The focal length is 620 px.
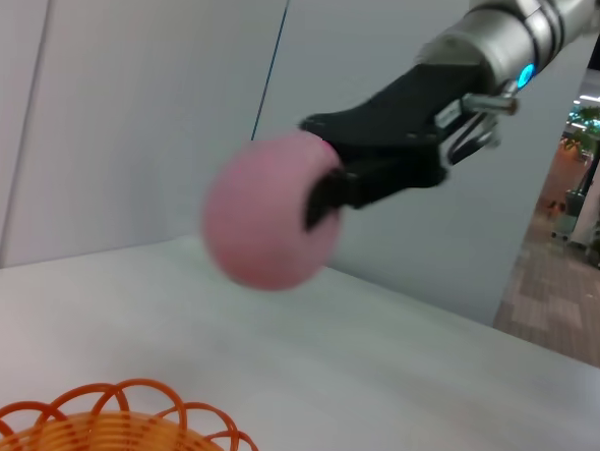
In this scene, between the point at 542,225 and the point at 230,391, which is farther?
the point at 542,225

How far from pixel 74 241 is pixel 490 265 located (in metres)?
0.511

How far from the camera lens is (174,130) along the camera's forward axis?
2.308ft

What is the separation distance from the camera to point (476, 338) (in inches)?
28.15

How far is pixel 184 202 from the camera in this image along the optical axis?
0.774 m

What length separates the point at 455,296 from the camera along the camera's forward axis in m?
0.826

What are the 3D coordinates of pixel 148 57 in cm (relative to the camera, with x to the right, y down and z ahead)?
(-15.1, -16.8, 62.5)

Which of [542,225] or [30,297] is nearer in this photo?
[30,297]

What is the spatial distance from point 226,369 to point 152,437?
151 mm

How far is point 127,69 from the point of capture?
0.602m

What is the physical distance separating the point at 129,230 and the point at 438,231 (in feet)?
1.304

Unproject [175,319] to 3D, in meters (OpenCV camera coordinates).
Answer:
(-0.106, 0.080, 0.529)

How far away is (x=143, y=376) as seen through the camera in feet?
1.376

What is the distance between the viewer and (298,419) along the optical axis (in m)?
0.419

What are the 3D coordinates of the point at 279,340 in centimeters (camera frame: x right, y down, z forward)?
(-1.8, 10.1, 54.6)

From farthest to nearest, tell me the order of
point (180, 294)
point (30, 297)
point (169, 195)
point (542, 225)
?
point (542, 225) → point (169, 195) → point (180, 294) → point (30, 297)

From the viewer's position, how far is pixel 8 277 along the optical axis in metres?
0.522

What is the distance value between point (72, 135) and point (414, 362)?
0.377 metres

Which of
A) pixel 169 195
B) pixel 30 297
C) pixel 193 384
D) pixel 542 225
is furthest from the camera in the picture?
pixel 542 225

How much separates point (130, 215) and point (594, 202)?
4.534 metres

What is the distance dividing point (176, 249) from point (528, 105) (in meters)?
0.468

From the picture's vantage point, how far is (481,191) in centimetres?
80.5

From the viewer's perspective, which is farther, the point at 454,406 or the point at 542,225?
the point at 542,225
